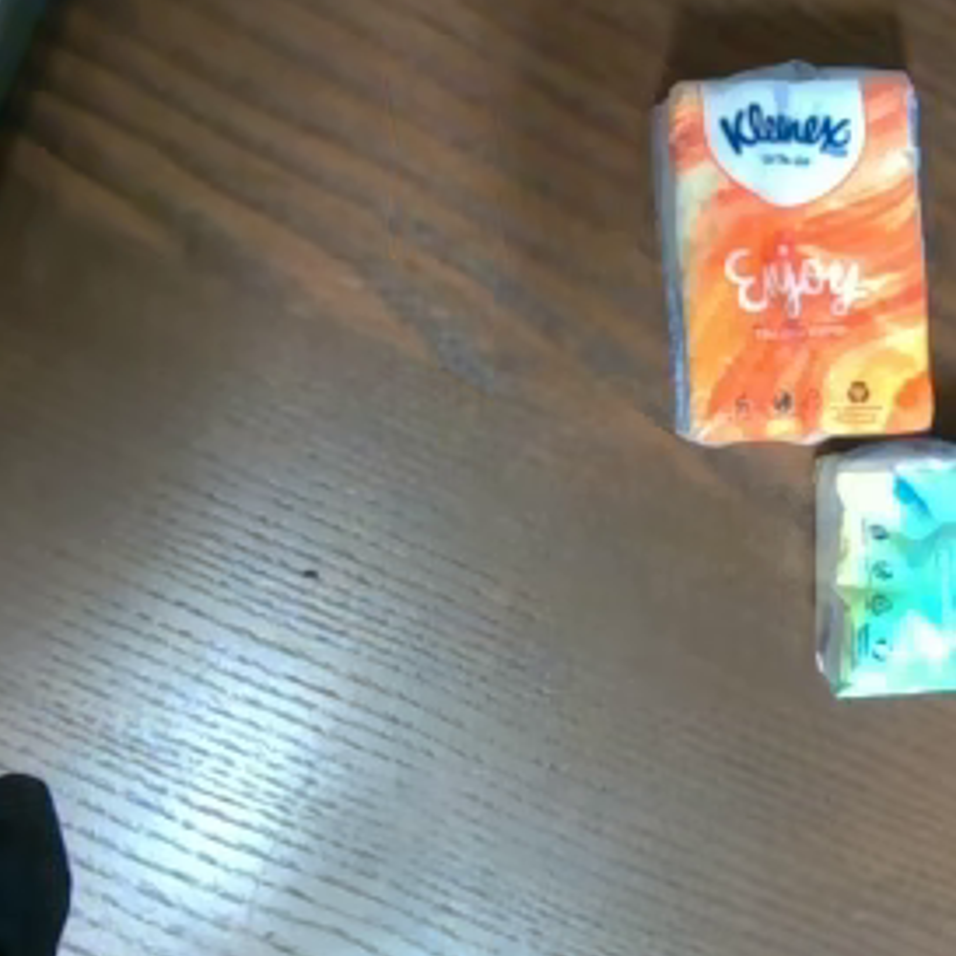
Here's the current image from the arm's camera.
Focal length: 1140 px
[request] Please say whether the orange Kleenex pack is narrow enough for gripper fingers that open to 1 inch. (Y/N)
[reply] N.
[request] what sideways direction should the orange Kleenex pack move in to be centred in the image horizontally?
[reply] left
